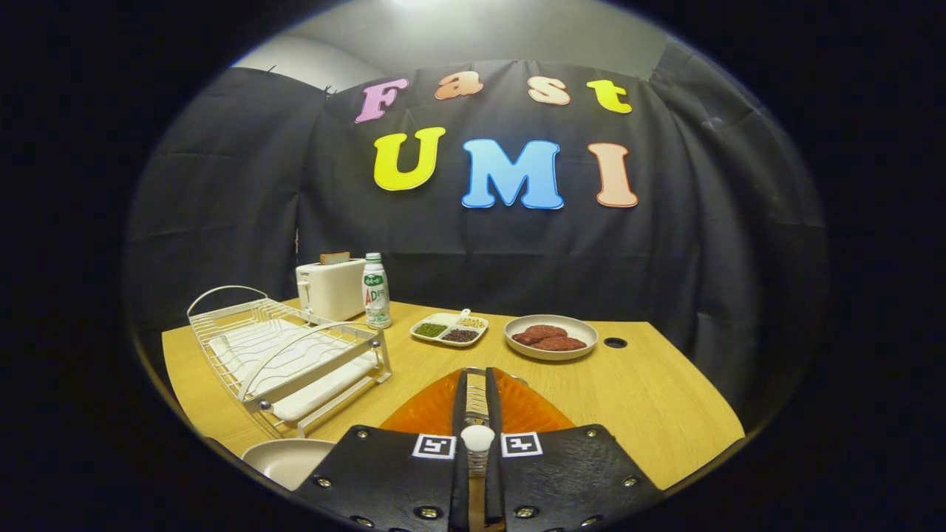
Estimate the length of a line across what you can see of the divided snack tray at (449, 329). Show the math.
Physical span ≈ 16.8 cm
Edges: (411, 328), (487, 328)
Span in the image = 487 - 411 = 76 px
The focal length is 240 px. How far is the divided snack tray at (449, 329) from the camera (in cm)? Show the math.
Depth = focal length * physical span / span in the image = 240 * 16.8 / 76 = 53.1 cm
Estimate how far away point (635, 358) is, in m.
0.35
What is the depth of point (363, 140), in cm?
76.6
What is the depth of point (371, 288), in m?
0.49
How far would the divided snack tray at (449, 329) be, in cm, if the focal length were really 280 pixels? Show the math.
Depth = focal length * physical span / span in the image = 280 * 16.8 / 76 = 61.9 cm
